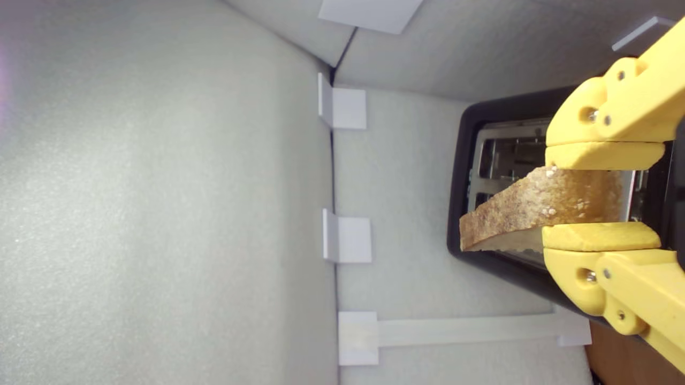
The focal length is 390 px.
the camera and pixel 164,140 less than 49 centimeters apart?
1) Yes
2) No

1) Yes

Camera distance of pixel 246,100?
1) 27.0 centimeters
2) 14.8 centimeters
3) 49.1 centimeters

3) 49.1 centimeters

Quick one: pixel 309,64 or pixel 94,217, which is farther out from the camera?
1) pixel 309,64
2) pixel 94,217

1) pixel 309,64

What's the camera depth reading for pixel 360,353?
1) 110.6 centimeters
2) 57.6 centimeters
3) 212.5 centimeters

2) 57.6 centimeters

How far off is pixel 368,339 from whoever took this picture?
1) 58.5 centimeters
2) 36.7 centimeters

1) 58.5 centimeters

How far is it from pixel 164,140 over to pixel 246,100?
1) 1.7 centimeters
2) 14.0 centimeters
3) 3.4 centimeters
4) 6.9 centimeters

2) 14.0 centimeters

